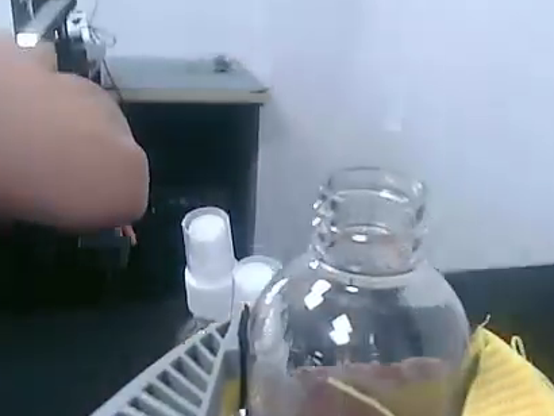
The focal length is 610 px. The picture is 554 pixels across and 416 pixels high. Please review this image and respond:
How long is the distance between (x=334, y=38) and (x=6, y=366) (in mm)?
1195

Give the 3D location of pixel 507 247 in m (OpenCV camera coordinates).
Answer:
(0.388, 0.067, 1.011)

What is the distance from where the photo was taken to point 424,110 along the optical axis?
117.2 centimetres

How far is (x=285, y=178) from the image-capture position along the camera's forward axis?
1.706m

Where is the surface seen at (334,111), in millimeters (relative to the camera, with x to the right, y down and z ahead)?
(139, -233, 1474)

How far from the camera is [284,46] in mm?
1661

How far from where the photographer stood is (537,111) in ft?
3.033

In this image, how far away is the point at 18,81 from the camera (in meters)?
0.415

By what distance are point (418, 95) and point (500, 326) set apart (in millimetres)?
763

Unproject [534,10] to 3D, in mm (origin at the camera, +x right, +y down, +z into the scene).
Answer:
(390, -300, 912)

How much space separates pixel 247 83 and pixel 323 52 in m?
0.302

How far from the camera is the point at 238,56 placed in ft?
6.064

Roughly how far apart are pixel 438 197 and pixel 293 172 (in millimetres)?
567

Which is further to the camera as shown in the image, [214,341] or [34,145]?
[34,145]

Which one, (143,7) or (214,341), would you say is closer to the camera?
(214,341)

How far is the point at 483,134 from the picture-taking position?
1.037 m

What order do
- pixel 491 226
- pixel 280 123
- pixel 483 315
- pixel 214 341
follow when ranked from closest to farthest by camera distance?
pixel 214 341
pixel 483 315
pixel 491 226
pixel 280 123

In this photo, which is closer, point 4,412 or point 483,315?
point 4,412

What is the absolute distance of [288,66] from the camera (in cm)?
164.3

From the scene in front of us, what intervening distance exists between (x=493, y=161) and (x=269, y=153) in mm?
855

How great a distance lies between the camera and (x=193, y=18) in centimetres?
186.2

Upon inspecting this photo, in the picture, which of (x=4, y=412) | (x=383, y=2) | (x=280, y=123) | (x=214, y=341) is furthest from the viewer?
(x=280, y=123)

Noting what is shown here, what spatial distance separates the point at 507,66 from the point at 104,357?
80.3 centimetres
